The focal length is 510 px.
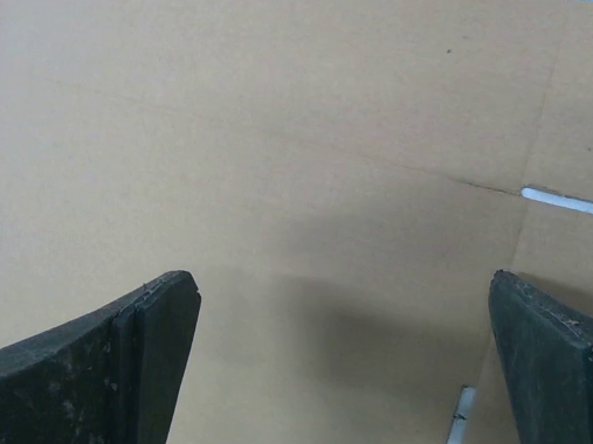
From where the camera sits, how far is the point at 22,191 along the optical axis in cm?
25.6

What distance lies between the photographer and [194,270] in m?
0.204

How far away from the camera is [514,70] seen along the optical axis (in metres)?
0.145

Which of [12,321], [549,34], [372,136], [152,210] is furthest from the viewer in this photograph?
[12,321]

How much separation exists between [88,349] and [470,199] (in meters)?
0.110

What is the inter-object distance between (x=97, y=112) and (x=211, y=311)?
0.338 ft

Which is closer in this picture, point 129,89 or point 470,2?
point 470,2

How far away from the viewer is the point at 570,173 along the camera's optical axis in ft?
0.449

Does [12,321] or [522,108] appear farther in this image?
[12,321]

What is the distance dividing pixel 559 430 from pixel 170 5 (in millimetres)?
204

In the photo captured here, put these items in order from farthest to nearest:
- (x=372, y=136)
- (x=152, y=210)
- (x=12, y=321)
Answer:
(x=12, y=321) → (x=152, y=210) → (x=372, y=136)

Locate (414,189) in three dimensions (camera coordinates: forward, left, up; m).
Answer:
(0.160, -0.038, 0.010)

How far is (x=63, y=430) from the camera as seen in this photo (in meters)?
0.089

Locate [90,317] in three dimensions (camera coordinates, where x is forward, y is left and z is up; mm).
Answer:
(112, 43, -20)

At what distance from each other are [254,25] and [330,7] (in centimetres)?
3.2

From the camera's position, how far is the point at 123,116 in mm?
224

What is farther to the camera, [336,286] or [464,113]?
[336,286]

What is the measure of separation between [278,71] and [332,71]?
0.072 feet

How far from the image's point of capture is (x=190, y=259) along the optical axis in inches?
8.06

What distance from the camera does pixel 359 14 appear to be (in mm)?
171

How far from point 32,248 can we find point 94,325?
168mm

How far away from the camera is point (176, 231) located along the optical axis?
0.208 m

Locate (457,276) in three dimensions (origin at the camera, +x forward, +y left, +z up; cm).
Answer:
(15.3, -5.0, -1.7)
